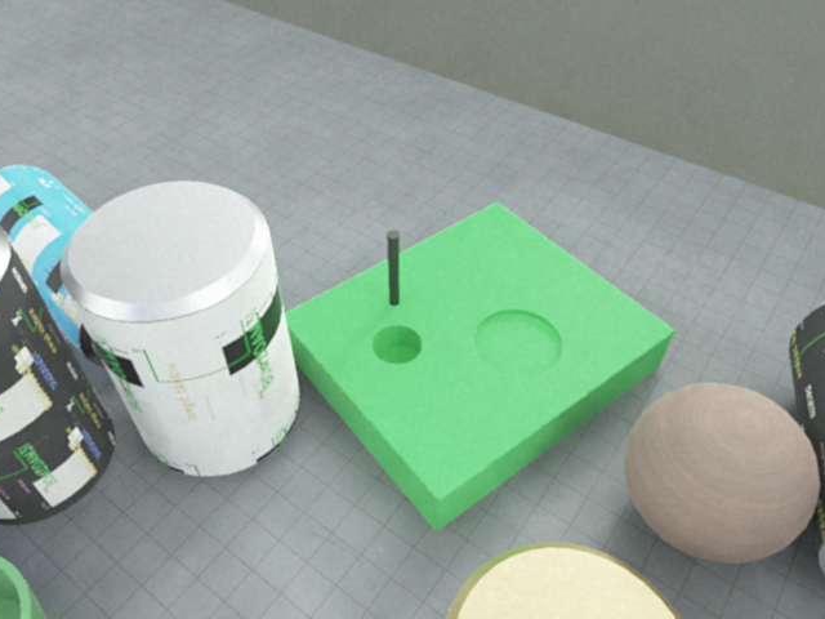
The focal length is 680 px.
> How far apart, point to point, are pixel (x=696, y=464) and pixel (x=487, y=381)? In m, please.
0.093
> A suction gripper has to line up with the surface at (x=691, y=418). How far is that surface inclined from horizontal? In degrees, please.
34
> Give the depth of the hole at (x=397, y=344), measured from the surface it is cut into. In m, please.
0.014
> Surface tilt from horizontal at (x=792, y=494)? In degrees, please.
49
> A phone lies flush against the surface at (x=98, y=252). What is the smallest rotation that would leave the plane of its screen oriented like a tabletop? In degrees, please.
0
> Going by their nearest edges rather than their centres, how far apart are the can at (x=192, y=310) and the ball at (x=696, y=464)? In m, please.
0.141
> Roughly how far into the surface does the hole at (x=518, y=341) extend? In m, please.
0.003
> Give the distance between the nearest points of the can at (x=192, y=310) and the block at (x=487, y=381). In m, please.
0.006
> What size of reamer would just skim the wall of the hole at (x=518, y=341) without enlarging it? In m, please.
0.041
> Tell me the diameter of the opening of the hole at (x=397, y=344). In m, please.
0.024
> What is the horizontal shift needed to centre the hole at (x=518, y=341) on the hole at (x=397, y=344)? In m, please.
0.056
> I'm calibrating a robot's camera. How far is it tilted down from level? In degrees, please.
47
